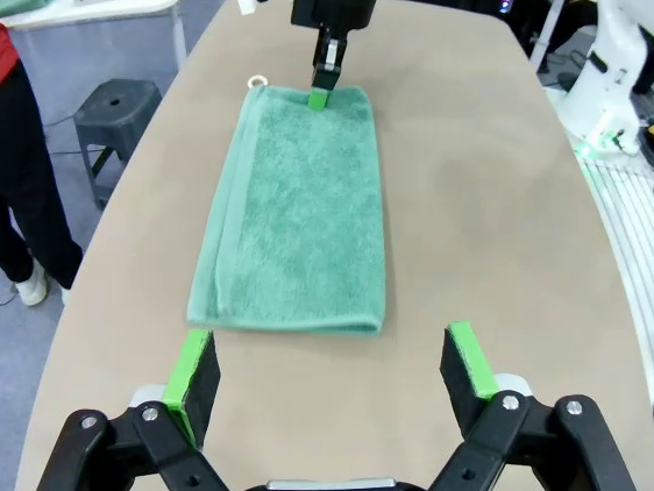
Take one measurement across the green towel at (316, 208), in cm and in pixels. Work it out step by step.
Physical size ~ 17.5 cm
Edge pixels: (213, 203), (380, 212)
Apparent size = sqrt((380 - 213)**2 + (212 - 203)**2) = 167 px
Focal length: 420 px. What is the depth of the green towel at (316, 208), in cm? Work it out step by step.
Depth = focal length * physical size / apparent size = 420 * 17.5 / 167 = 44.0 cm
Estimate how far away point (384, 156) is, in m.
0.501
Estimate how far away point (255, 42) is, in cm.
65.9
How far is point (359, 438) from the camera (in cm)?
30.4
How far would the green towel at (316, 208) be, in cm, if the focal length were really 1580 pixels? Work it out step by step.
Depth = focal length * physical size / apparent size = 1580 * 17.5 / 167 = 165.6 cm
